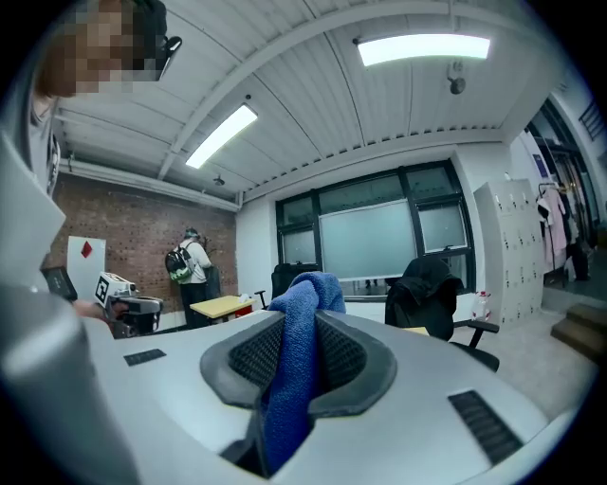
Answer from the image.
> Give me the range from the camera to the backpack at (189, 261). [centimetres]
183.0 cm
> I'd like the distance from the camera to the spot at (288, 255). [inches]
125.4 in
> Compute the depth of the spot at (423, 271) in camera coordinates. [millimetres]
776 mm
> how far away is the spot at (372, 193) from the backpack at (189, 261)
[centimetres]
332.7 cm
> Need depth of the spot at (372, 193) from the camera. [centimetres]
248.7 cm
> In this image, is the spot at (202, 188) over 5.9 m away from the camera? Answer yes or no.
No
